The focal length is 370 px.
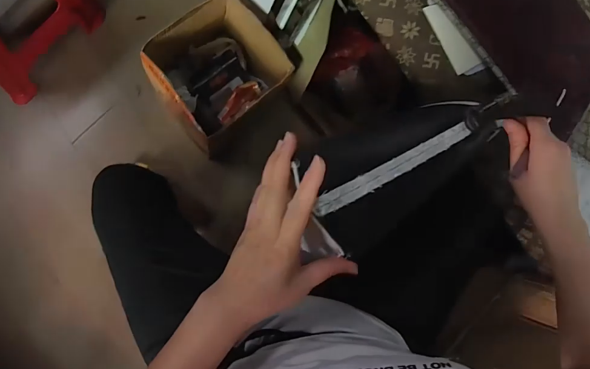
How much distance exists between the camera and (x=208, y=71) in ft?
2.916

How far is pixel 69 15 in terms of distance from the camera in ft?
3.061

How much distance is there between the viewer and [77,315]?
83.6cm

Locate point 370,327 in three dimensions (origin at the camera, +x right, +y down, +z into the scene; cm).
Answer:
(9.1, 18.4, 44.6)

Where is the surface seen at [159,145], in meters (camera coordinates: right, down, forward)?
(-0.386, -0.105, 1.003)

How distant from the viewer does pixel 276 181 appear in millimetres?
325

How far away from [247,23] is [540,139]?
717 mm

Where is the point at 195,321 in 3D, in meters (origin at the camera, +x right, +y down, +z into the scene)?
(-0.097, 0.125, 0.325)

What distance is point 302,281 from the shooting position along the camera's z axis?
0.329 metres

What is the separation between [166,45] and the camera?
80.0cm

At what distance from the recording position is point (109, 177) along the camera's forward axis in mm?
660

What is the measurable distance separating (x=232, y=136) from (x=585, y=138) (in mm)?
838

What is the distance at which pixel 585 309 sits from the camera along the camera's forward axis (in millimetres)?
272

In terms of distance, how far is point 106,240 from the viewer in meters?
0.558
